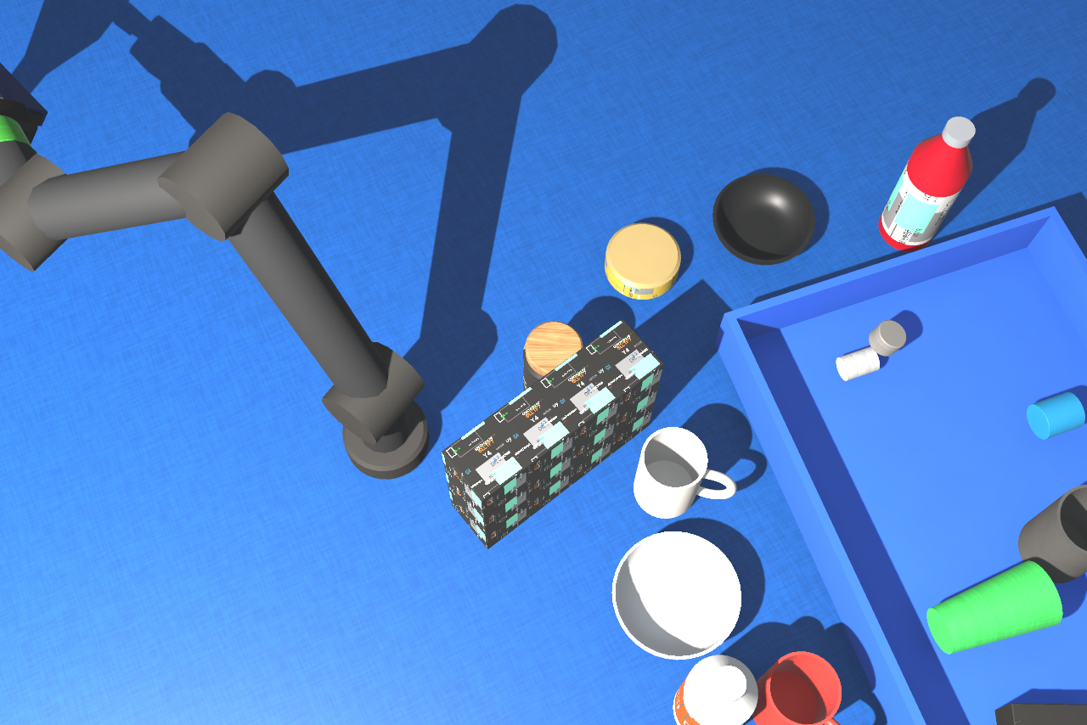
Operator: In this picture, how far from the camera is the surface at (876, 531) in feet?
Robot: 4.2 ft.
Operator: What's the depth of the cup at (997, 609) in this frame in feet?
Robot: 3.9 ft.
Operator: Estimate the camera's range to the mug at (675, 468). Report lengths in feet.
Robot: 4.3 ft.
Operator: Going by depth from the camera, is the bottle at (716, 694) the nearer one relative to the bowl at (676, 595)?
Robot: Yes.
